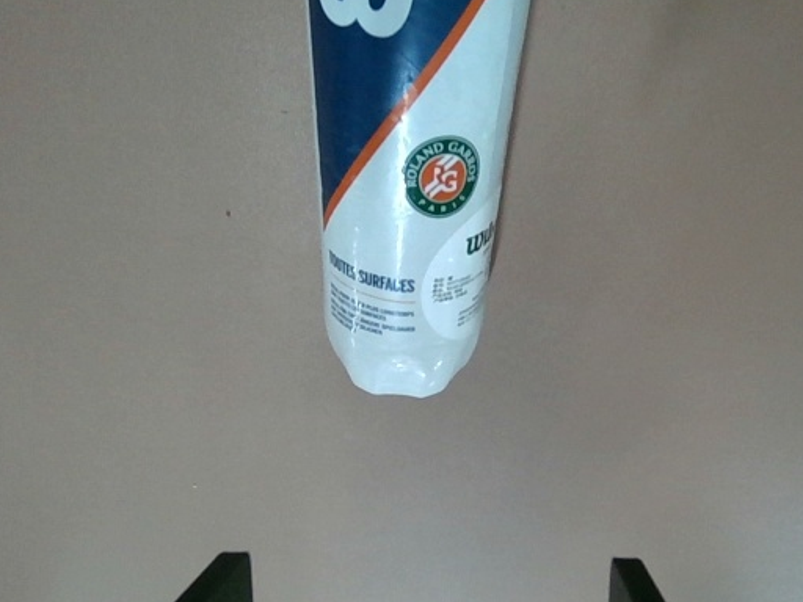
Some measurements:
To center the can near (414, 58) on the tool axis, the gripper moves 7 millimeters to the left and 152 millimeters up.
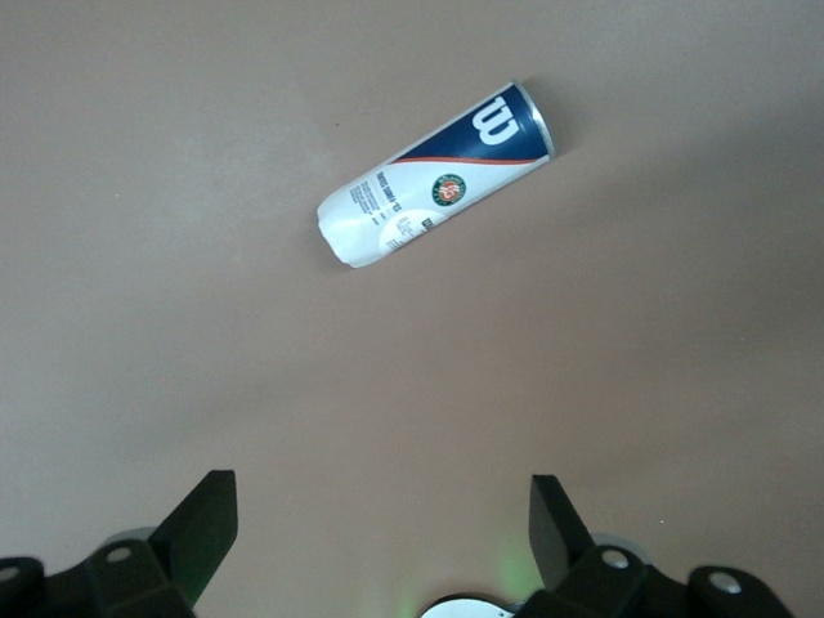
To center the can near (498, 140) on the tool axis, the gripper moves 78 millimeters to the right and 183 millimeters up.
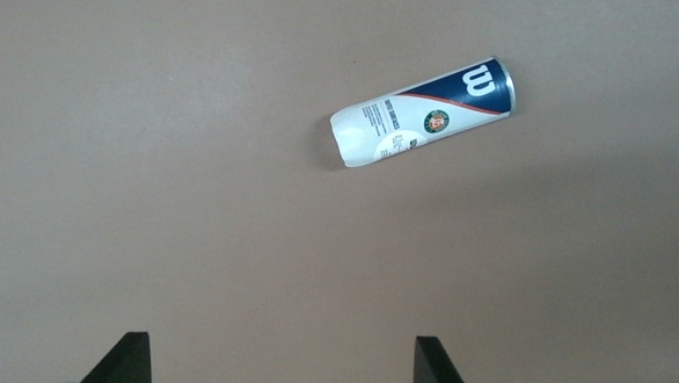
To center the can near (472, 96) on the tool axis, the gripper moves 194 millimeters to the right and 140 millimeters up.
